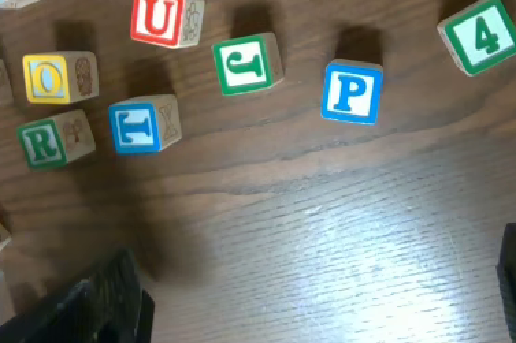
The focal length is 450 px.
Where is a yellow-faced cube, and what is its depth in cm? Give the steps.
Position in the image: (60, 75)
Edge pixels: (59, 52), (63, 104)
Span in the image = √((63 − 59)² + (104 − 52)²) = 52 px
Actual span ≈ 3.2 cm
Depth = focal length × actual span / span in the image = 450 × 3.2 / 52 = 27.7 cm
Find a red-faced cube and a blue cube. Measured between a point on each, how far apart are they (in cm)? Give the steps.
Red-faced cube: pixel (167, 10), depth ≈ 24.7 cm
Blue cube: pixel (353, 78), depth ≈ 23.7 cm
Difference across the image ≈ 11.0 cm
Depth difference = 24.7 − 23.7 = 1.0 cm
Straight-line distance = √(difference across the image² + depth difference²) = √(11.0² + 1.0²) = 11.0 cm
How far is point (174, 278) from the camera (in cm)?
31.8
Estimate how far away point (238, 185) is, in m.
0.294
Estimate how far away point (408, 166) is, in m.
0.272
